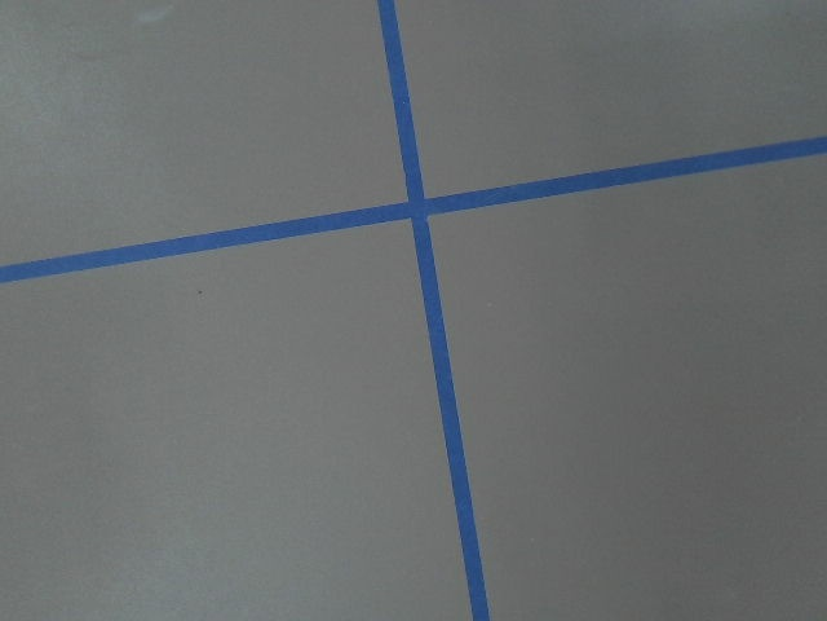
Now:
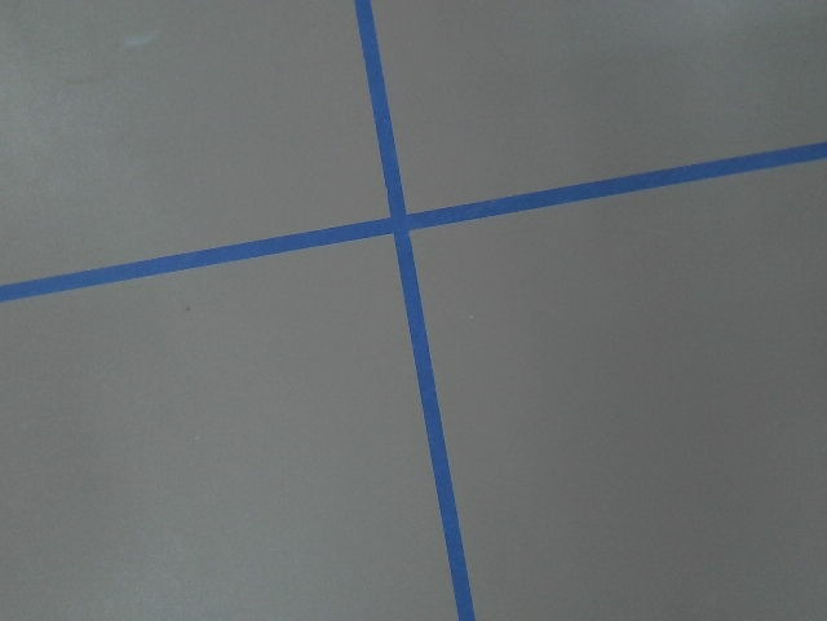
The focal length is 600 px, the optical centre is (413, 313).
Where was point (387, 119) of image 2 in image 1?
[406, 101]
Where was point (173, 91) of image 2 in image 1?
[187, 68]
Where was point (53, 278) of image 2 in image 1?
[62, 259]
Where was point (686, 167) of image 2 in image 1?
[712, 155]
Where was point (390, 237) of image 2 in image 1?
[408, 222]
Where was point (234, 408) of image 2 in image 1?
[246, 394]
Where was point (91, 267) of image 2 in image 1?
[101, 248]
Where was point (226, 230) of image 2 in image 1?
[240, 213]
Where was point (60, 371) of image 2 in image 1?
[68, 354]
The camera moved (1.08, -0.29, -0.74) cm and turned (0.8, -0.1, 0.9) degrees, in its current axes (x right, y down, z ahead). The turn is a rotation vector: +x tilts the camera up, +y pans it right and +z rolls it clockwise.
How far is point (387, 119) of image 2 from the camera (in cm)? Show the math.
Match in image 1: (406, 101)
Lens distortion: small
Corrected for the turn = (406, 101) rotated by (-0.8, 0.1, -0.9) degrees = (404, 111)
Shift in x = 404 - 387 = 17 px
Pixels from centre = 404 - 413 = -9 px
Depth = (focal length * move right - pixels from centre * move ahead) / shift = (600 * 1.08 - (-9) * (-0.74)) / 17 = (648 - 6.66) / 17 = 641.34 / 17 = 37.7 cm
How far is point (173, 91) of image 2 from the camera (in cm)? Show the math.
Match in image 1: (187, 68)
Lens distortion: small
Corrected for the turn = (187, 68) rotated by (-0.8, 0.1, -0.9) degrees = (186, 81)
Shift in x = 186 - 173 = 13 px
Pixels from centre = 186 - 413 = -227 px
Depth = (focal length * move right - pixels from centre * move ahead) / shift = (600 * 1.08 - (-227) * (-0.74)) / 13 = (648 - 167.98) / 13 = 480.02 / 13 = 36.9 cm
